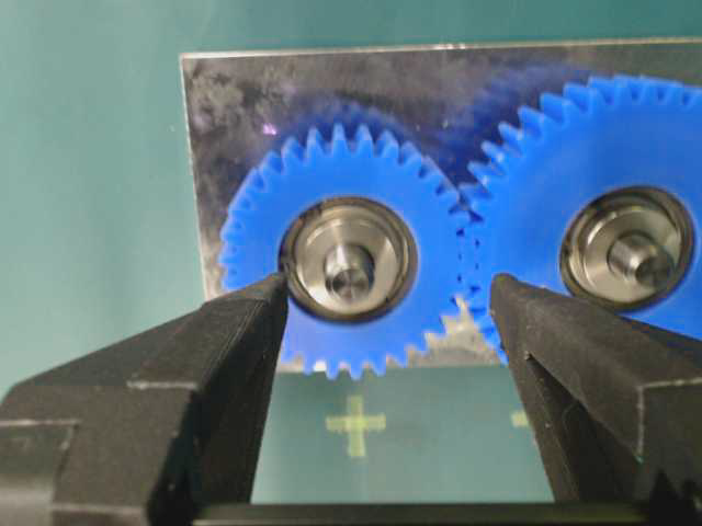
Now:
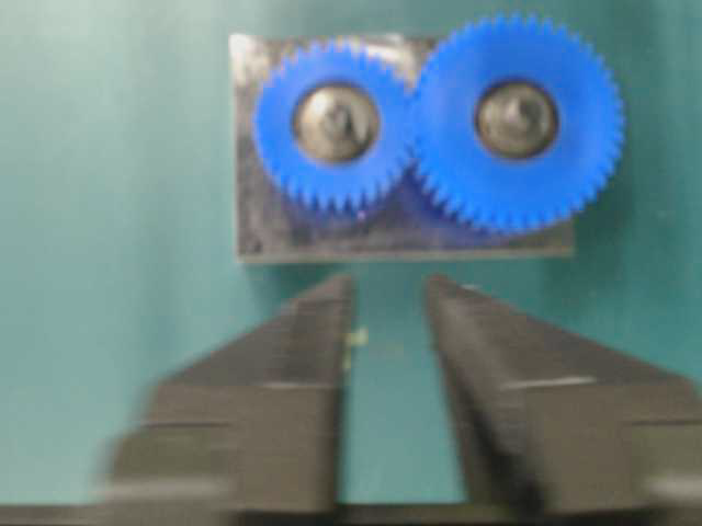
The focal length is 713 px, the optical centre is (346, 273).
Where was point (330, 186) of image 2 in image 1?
[342, 354]
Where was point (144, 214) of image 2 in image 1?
[85, 279]
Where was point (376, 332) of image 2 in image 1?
[397, 413]
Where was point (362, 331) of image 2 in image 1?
[380, 414]
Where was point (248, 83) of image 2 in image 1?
[210, 127]
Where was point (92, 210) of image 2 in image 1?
[14, 276]
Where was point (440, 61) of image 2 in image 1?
[517, 166]
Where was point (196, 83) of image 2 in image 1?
[135, 93]
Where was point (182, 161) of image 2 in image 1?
[128, 207]
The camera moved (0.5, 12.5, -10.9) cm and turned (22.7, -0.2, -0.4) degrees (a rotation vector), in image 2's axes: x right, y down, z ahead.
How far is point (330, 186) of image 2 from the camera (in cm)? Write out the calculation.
Same point in image 1: (342, 354)
Lens distortion: small
Without the rotation = (342, 354) rotated by (-22.7, 0.2, 0.4) degrees = (342, 671)
Shift in y = 671 - 186 = 485 px
Pixels from centre = 671 - 273 = 398 px
Depth = (focal length * move down - pixels from centre * move ahead) / shift = (713 * 12.5 - 398 * (-10.9)) / 485 = (8912.5 - (-4338.2)) / 485 = 13250.7 / 485 = 27.3 cm
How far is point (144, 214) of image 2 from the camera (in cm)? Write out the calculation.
Same point in image 1: (85, 279)
Lens distortion: small
Without the rotation = (85, 279) rotated by (-22.7, 0.2, 0.4) degrees = (64, 576)
Shift in y = 576 - 214 = 362 px
Pixels from centre = 576 - 273 = 303 px
Depth = (focal length * move down - pixels from centre * move ahead) / shift = (713 * 12.5 - 303 * (-10.9)) / 362 = (8912.5 - (-3302.7)) / 362 = 12215.2 / 362 = 33.7 cm
